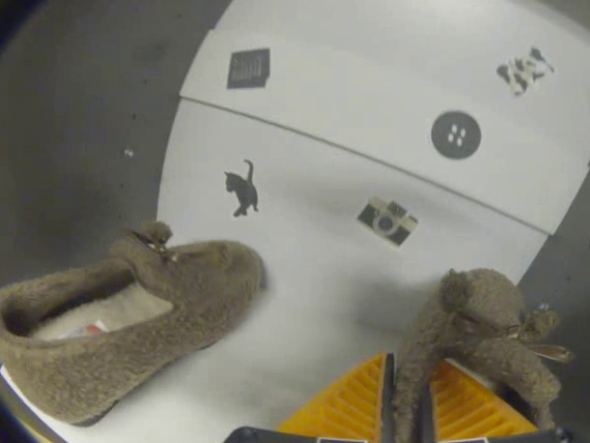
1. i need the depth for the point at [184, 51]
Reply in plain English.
The depth at the point at [184, 51] is 21.8 cm.
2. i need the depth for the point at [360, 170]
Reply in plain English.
The depth at the point at [360, 170] is 23.4 cm.
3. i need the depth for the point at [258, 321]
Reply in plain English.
The depth at the point at [258, 321] is 25.9 cm.
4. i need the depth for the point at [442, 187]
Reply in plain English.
The depth at the point at [442, 187] is 21.9 cm.
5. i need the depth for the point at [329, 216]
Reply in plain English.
The depth at the point at [329, 216] is 25.2 cm.
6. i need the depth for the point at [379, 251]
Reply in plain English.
The depth at the point at [379, 251] is 24.9 cm.
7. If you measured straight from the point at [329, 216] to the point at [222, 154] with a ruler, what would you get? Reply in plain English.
The actual distance between the point at [329, 216] and the point at [222, 154] is close to 11.0 cm.
